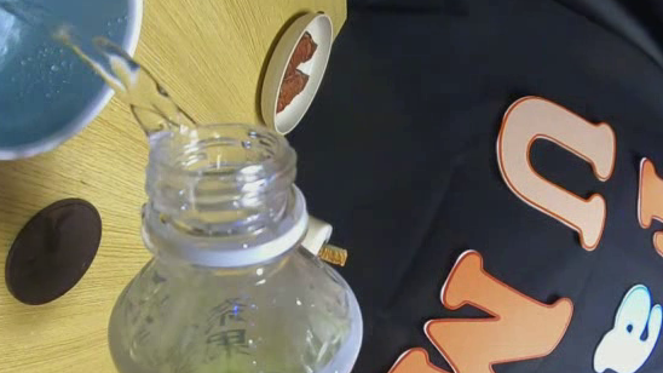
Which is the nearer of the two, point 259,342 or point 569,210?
point 259,342

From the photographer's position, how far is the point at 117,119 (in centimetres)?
23.2

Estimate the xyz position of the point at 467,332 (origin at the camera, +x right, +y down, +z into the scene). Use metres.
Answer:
(0.247, 0.277, 0.618)

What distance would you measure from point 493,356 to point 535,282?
168 mm

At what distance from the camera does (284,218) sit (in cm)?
7.6

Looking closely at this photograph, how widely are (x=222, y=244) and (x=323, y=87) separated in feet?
2.37

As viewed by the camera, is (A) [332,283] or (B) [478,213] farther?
(B) [478,213]

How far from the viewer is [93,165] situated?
0.23 m

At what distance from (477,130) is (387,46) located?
26.6 centimetres

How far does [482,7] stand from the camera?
82.5 centimetres

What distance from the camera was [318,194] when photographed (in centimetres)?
68.9

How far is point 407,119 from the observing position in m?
0.73

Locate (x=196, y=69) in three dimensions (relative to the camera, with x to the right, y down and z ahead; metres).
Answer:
(-0.105, -0.111, 0.297)

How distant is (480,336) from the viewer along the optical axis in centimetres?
61.6

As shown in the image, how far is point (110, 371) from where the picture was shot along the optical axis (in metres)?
0.41

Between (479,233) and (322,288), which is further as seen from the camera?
(479,233)

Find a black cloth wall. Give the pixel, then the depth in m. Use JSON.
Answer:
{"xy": [455, 67], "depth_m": 0.771}

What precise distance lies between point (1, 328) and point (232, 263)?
24.6 centimetres
